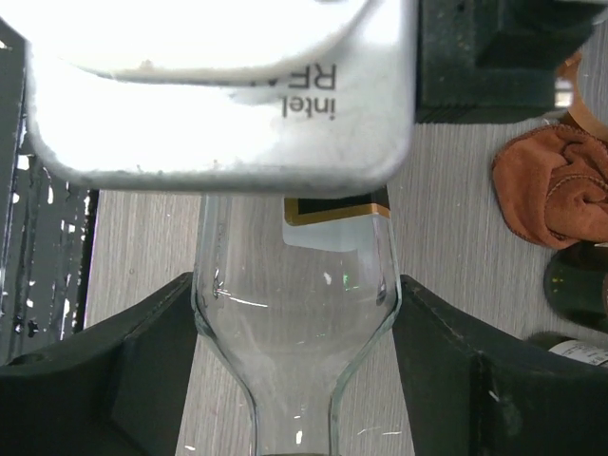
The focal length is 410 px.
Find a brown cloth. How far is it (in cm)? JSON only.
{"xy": [560, 187], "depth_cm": 33.3}
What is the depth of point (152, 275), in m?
0.34
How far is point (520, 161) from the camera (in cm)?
33.9
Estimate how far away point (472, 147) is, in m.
0.36
